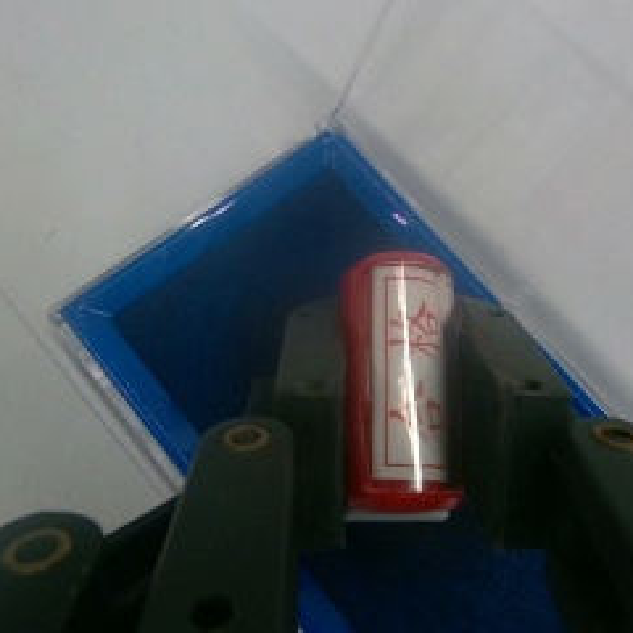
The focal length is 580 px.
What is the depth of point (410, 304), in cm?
9.0
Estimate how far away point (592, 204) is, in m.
0.172
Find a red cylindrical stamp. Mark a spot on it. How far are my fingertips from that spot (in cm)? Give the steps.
Where the fingertips would meet: pixel (389, 349), depth ≈ 11.2 cm
Red cylindrical stamp: pixel (396, 288), depth ≈ 9.1 cm
Ahead = object depth - fingertip depth = 9.1 - 11.2 = -2.1 cm
Right of the fingertips ≈ -0.1 cm
Down from the fingertips ≈ -1.1 cm
Total distance = √(ahead² + right² + down²) = √((-2.1)² + (-0.1)² + (-1.1)²) = 2.4 cm
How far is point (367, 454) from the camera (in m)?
0.083
